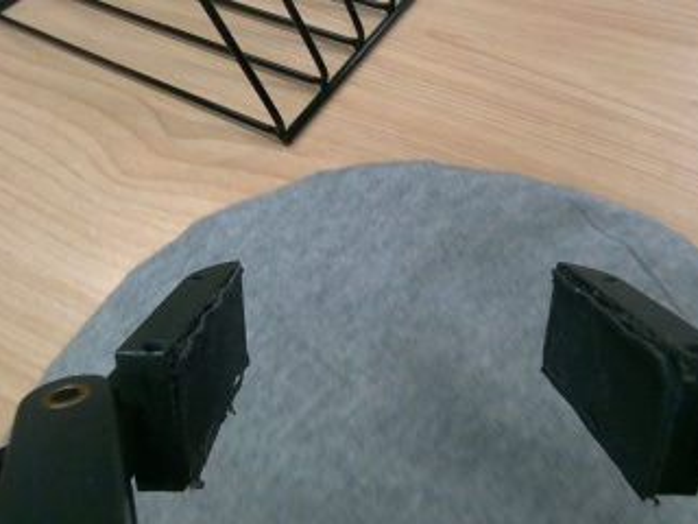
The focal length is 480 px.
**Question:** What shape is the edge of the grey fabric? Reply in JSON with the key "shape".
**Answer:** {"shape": "rounded"}

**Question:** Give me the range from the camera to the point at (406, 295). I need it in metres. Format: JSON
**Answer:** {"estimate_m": 0.151}

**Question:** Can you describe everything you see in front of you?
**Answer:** My two dark gripper fingers are open over a round piece of grey cloth lying on a light wood-grain surface. Near the top of the view, part of a black wire rack also rests on the surface.

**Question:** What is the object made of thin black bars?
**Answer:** It looks like part of a black wire rack.

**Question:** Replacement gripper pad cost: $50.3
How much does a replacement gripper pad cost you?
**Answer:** A replacement gripper pad costs $50.3.

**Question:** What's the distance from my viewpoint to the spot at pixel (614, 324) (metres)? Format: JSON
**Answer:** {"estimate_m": 0.076}

